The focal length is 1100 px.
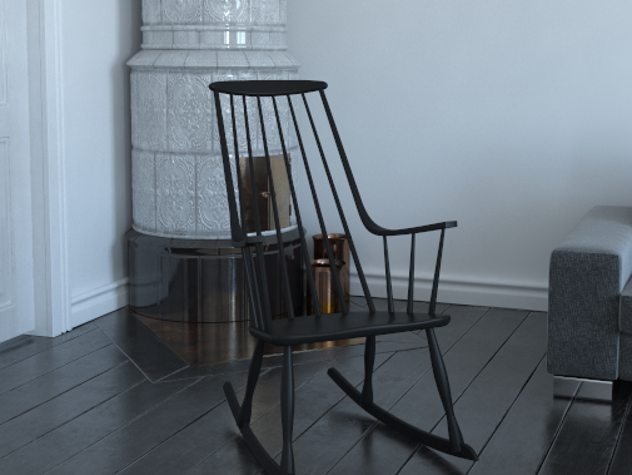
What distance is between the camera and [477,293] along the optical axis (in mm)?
4736

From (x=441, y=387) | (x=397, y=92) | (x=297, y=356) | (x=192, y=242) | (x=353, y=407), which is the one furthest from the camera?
(x=397, y=92)

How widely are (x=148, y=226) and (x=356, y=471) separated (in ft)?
6.28

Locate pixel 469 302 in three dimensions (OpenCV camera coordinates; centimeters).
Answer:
(67, 28, 475)

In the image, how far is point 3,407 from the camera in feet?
11.4

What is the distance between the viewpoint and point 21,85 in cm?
412

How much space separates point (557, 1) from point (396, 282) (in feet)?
4.59

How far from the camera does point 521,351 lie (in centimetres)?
405

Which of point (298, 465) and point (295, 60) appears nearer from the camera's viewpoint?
point (298, 465)

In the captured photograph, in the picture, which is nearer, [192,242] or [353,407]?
[353,407]

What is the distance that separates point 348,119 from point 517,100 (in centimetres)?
76

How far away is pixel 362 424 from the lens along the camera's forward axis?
10.8 feet

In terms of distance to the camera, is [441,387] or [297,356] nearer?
[441,387]

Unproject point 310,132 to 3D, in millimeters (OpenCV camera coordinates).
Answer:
(-21, -472, 4922)

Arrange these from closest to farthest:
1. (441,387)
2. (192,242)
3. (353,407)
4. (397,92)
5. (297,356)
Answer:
1. (441,387)
2. (353,407)
3. (297,356)
4. (192,242)
5. (397,92)

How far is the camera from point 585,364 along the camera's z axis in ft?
11.4

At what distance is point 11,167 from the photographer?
4106 millimetres

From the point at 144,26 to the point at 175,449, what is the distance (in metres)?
2.03

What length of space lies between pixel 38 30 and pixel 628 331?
237cm

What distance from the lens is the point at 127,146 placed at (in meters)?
4.73

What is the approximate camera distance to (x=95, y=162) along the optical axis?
14.8 feet

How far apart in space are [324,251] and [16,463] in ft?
6.55

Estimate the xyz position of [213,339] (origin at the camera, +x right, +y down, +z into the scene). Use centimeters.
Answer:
(-39, 38, 424)
